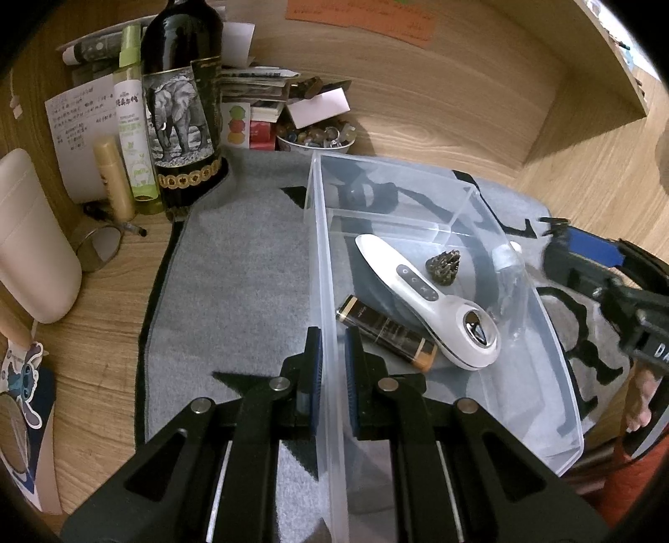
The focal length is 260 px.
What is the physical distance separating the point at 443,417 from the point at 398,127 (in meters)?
0.425

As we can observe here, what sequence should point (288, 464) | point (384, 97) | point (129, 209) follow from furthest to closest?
point (384, 97), point (129, 209), point (288, 464)

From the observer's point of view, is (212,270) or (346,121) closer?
(212,270)

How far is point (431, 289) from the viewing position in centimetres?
19.7

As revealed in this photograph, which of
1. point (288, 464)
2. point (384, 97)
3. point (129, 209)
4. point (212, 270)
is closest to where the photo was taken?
point (288, 464)

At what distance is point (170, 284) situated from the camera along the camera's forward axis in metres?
0.180

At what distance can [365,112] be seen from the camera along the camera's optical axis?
348 mm

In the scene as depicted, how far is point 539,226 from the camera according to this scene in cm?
37.0

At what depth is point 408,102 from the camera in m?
0.338

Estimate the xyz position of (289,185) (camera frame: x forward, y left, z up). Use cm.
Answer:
(27.0, 5.0, 9.3)

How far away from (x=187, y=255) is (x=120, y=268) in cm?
8.2

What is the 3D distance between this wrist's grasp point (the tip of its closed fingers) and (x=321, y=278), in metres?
0.034

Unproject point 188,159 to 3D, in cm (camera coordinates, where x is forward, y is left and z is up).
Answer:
(17.8, 12.3, 9.4)

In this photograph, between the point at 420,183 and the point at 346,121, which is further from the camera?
the point at 346,121

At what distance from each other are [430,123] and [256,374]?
443 mm

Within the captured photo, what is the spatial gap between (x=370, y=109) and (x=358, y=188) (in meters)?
0.222

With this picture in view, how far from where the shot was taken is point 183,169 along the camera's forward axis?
0.597 ft

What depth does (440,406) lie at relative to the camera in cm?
7.1

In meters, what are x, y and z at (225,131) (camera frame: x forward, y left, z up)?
(0.239, 0.122, 0.155)

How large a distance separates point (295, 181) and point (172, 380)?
231mm

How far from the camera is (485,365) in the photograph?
155 mm

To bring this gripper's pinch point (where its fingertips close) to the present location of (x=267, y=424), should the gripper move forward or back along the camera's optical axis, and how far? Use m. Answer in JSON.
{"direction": "back", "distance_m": 0.072}

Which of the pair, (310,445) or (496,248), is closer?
(310,445)

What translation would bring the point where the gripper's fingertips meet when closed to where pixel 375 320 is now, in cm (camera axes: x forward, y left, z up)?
(4.9, -2.9, -0.1)

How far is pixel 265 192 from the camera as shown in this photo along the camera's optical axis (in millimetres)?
257

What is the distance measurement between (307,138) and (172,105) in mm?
179

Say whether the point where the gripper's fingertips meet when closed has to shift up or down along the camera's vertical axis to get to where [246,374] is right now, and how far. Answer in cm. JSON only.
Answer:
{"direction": "down", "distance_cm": 3.3}
